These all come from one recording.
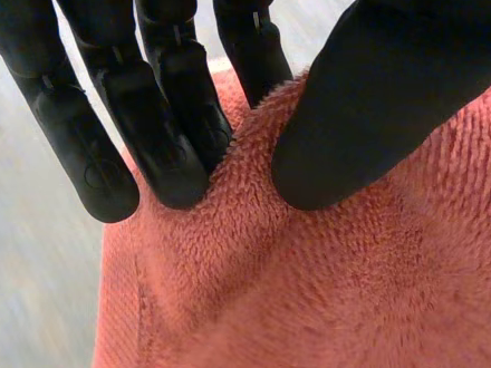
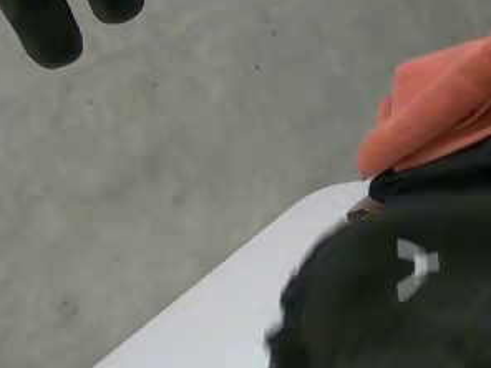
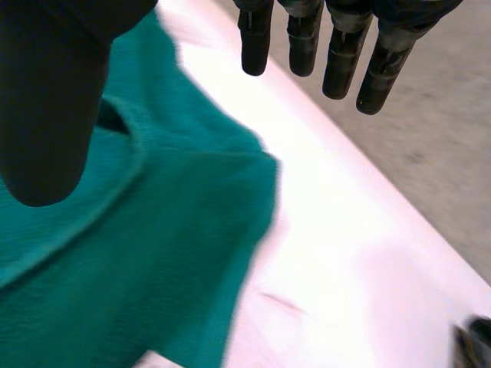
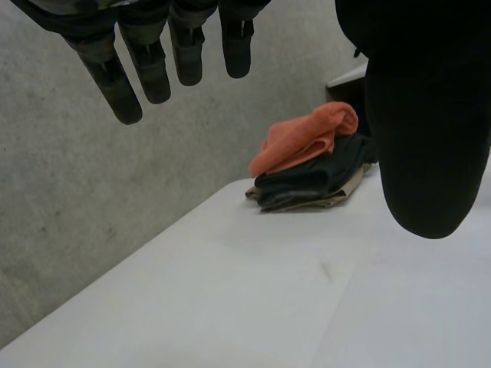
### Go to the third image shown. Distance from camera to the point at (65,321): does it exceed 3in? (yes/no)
Yes.

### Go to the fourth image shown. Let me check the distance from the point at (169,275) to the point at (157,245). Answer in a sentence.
The point at (169,275) and the point at (157,245) are 7.0in apart.

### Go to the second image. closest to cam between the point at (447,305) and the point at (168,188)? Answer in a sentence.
Between the point at (447,305) and the point at (168,188), the one more in the foreground is the point at (447,305).

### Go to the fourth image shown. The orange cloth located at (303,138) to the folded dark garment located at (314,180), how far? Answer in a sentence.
The straight-line distance between the orange cloth located at (303,138) and the folded dark garment located at (314,180) is 3.2in.

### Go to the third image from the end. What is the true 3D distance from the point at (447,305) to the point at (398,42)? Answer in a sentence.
Going straight from the point at (447,305) to the point at (398,42) covers 44.1in.

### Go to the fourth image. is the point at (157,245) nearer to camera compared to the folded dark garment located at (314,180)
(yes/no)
No.

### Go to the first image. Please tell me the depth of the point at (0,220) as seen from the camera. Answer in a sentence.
The point at (0,220) lies at roughly 21.0in from the camera.

